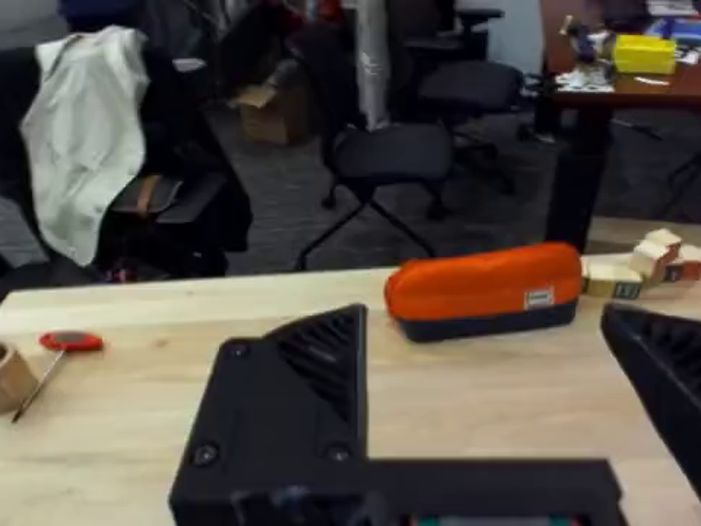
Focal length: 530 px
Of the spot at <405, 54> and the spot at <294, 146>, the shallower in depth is the spot at <405, 54>.
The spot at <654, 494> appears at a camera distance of 0.47 m.
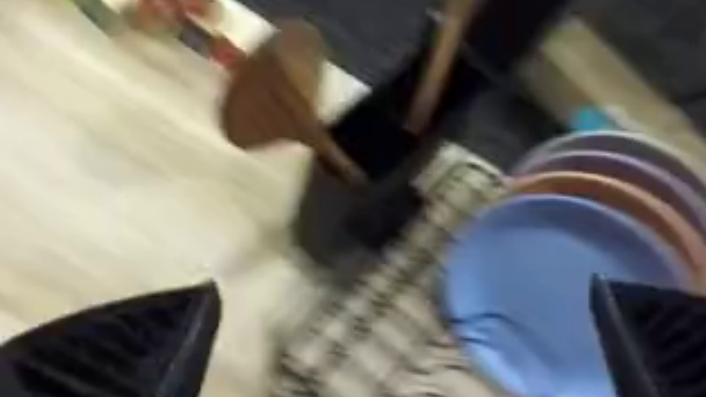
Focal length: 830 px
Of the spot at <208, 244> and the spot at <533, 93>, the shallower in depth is the spot at <208, 244>.
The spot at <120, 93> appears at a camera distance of 0.61 m.
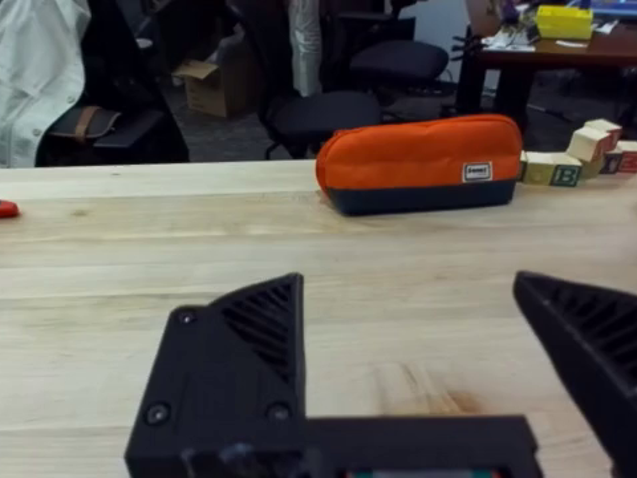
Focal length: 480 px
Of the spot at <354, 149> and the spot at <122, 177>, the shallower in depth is the spot at <354, 149>.
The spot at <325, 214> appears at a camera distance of 0.56 m.
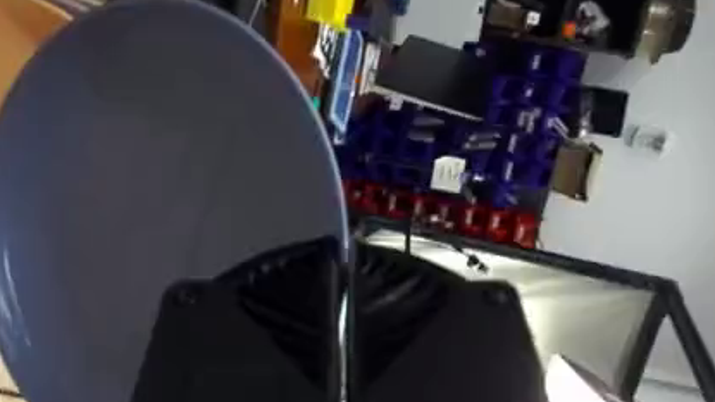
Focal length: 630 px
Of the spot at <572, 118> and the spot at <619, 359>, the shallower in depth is the spot at <619, 359>.
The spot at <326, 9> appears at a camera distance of 1.50 m.
